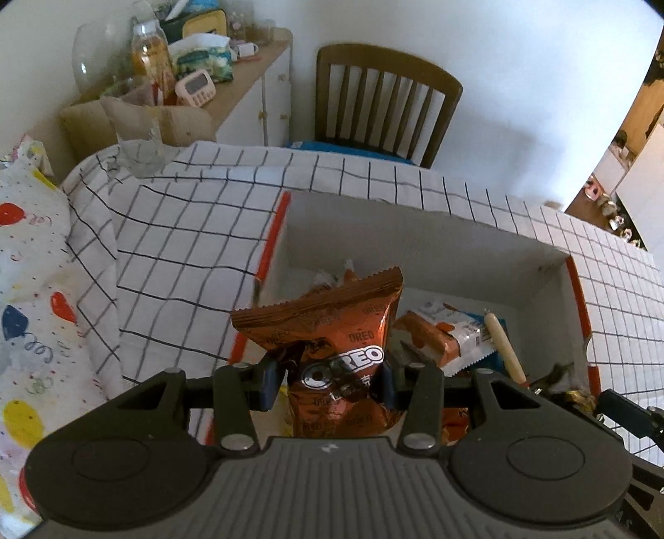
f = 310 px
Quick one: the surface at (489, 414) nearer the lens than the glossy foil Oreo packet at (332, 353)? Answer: Yes
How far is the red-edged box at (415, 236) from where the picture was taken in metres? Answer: 0.256 m
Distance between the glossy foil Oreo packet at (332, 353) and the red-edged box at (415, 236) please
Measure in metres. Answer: 0.170 m
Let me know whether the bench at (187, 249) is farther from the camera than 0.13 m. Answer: Yes
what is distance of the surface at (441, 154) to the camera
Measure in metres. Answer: 1.031 m
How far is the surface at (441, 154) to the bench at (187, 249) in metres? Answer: 1.005 m
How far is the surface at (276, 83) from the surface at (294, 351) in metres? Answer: 0.802 m
